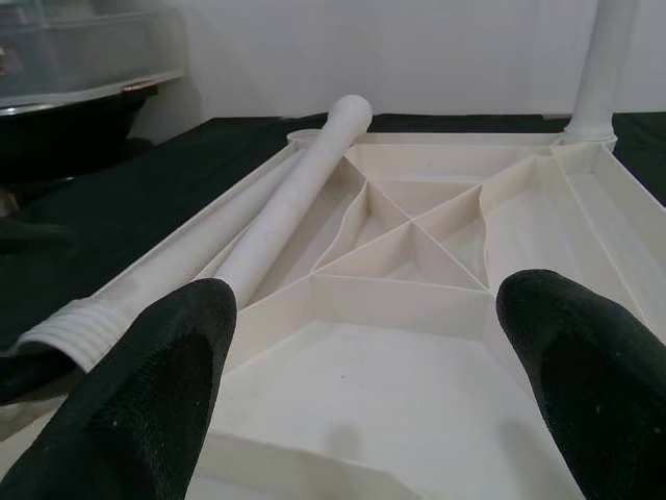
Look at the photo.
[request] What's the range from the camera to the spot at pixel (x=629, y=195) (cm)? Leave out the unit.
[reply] 31.0
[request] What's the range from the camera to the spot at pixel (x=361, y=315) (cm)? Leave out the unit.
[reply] 23.0
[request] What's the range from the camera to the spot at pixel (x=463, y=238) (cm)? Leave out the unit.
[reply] 29.9
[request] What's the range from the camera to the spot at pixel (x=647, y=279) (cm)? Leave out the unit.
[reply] 23.3
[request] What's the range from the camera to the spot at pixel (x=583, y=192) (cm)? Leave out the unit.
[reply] 34.7
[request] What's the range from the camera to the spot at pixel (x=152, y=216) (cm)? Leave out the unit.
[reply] 40.3
